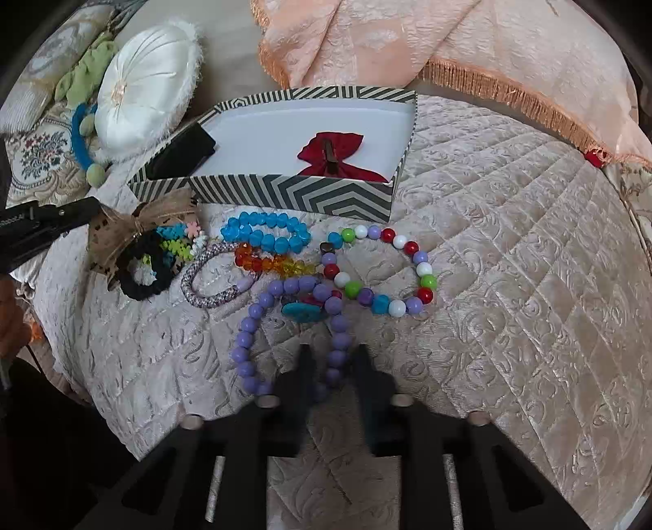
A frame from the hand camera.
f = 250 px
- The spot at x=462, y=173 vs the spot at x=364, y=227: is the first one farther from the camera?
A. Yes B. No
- A.
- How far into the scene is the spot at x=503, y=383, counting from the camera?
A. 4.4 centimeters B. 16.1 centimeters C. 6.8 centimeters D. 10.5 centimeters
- D.
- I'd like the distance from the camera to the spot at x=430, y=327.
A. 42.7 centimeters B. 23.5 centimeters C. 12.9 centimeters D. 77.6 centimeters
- C.
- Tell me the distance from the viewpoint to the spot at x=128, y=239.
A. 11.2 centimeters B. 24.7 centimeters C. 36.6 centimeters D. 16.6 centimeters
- D.
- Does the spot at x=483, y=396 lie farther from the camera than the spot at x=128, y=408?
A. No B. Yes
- A.
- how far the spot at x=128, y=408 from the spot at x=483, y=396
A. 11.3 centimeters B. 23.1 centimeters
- B.
